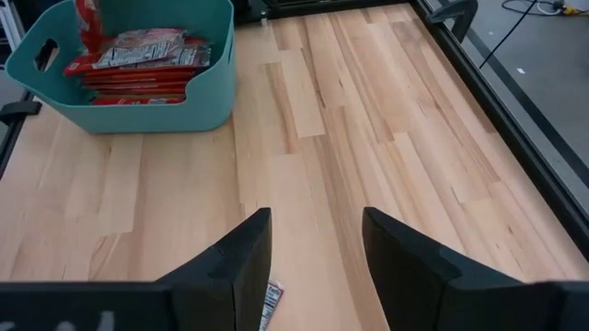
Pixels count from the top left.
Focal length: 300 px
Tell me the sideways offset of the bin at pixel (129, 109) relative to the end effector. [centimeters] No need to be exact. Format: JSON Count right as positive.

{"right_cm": -22}

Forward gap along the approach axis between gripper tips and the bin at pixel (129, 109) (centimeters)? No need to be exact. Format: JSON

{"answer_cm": 29}

